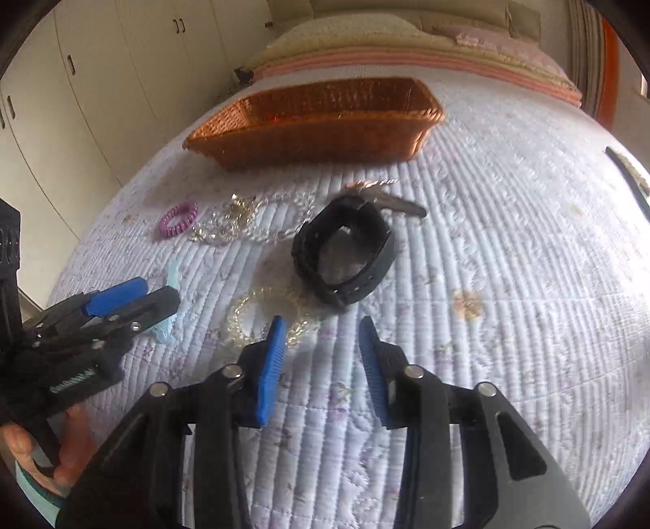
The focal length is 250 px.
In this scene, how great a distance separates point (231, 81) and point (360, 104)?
6.488ft

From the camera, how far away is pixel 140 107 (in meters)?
0.86

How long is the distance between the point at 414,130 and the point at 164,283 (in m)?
0.26

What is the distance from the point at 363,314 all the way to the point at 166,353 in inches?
5.56

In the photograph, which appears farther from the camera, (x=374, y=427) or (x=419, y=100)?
(x=419, y=100)

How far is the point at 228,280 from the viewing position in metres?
0.18

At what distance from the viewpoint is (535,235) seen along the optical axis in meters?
0.15

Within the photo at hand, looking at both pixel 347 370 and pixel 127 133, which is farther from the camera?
pixel 127 133

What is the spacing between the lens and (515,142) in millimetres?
259

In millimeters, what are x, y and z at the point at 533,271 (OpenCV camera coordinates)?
(156, 5, 138)

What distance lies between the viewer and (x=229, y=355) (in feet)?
0.46

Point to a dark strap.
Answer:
(628, 175)

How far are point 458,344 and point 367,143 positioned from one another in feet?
0.62

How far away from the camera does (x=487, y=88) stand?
1.667ft

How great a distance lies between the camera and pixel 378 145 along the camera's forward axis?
0.22m

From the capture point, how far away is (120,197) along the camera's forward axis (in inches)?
13.80

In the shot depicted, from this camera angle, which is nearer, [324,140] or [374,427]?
[374,427]

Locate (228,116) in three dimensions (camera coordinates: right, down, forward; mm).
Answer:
(-140, -218, 305)
